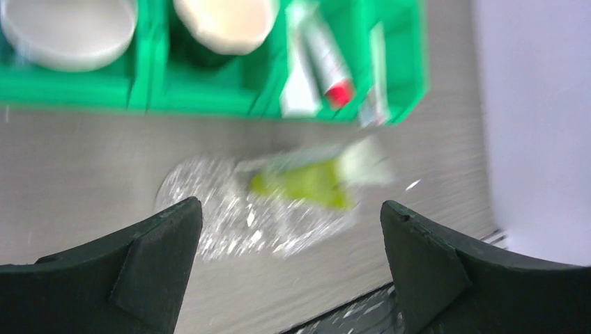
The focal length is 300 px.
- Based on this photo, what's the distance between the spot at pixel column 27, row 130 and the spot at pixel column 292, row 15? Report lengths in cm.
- Looks like 32.2 centimeters.
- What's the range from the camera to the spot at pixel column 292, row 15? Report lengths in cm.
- I'd say 40.3 centimeters.
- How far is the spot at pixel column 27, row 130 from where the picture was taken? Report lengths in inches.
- It's 10.3 inches away.
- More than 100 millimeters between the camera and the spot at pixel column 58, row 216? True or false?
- True
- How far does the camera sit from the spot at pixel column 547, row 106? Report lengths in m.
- I'd estimate 0.600 meters.
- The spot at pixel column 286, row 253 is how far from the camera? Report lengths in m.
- 0.397 meters, roughly.
